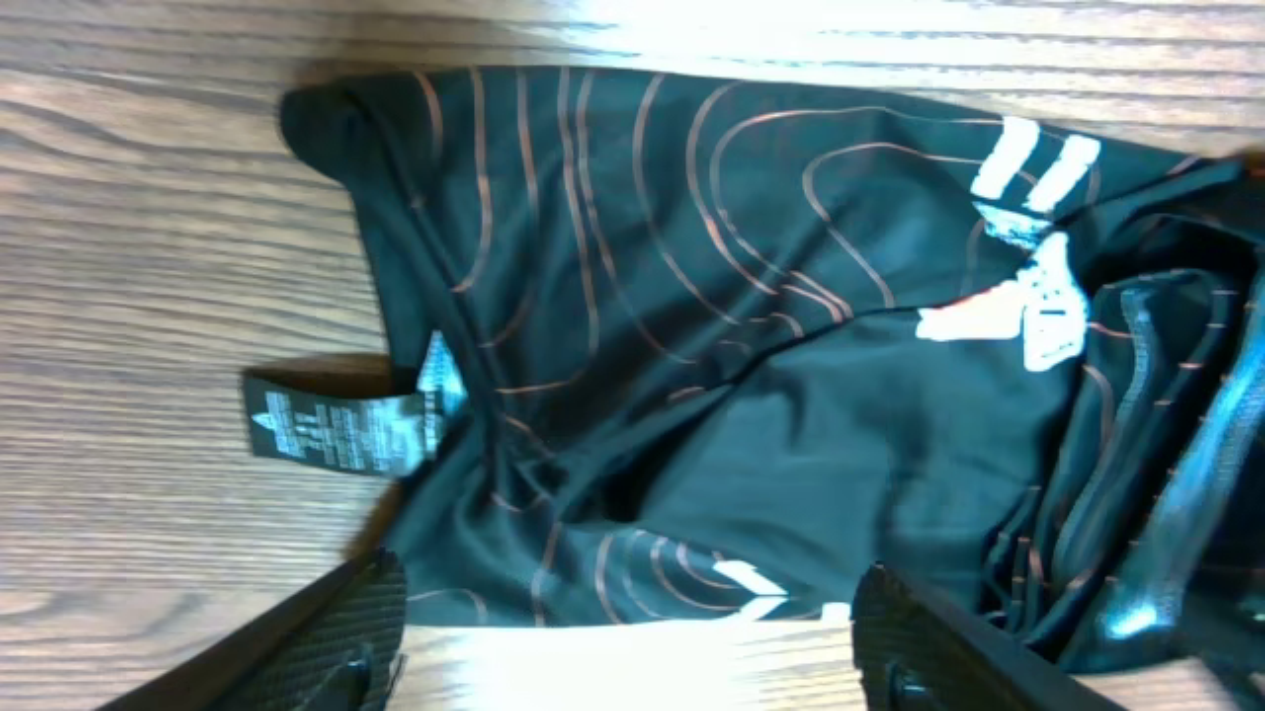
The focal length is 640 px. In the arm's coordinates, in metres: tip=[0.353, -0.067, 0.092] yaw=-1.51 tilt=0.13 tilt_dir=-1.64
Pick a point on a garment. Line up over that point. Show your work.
Garment: pixel (833, 316)
Spot straight below the gripper: (594, 362)
Error right in the image ≈ 0.066 m
Error up in the image ≈ 0.003 m
Image right, in the arm's axes = (cos(yaw), sin(yaw)) = (cos(-1.51), sin(-1.51)) = (0.061, -0.998)
Image up, in the arm's axes = (-sin(yaw), cos(yaw)) = (0.998, 0.061)
Move = error right · image right + error up · image up = 0.066 · (0.061, -0.998) + 0.003 · (0.998, 0.061) = (0.007, -0.066) m
New position = tip + move = (0.353, -0.067) + (0.007, -0.066) = (0.360, -0.133) m
Distance to move = √(0.007² + (-0.066)²) = 0.066 m
Lined up before moving (within 0.02 m)? 0.066 ≥ 0.02, so no
